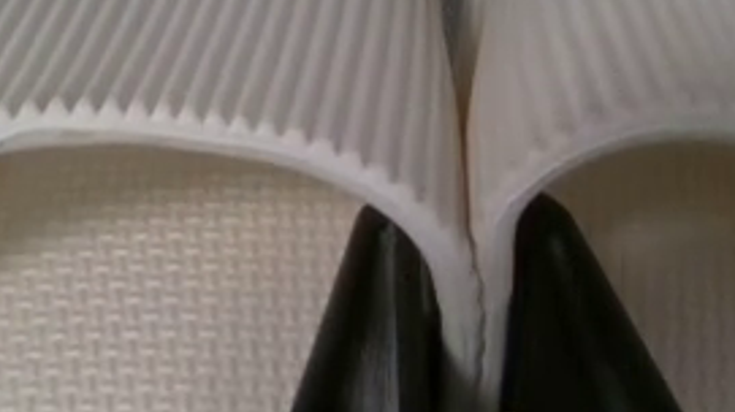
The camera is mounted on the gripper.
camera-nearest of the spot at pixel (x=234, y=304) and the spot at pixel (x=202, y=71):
the spot at pixel (x=202, y=71)
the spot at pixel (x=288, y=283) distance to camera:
12.8 centimetres
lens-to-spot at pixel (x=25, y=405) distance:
13.2 centimetres
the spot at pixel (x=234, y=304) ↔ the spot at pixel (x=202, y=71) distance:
3.8 centimetres
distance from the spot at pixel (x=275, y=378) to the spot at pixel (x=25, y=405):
3.9 centimetres
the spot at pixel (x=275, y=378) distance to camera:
12.5 centimetres
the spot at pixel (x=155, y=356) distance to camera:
12.7 centimetres
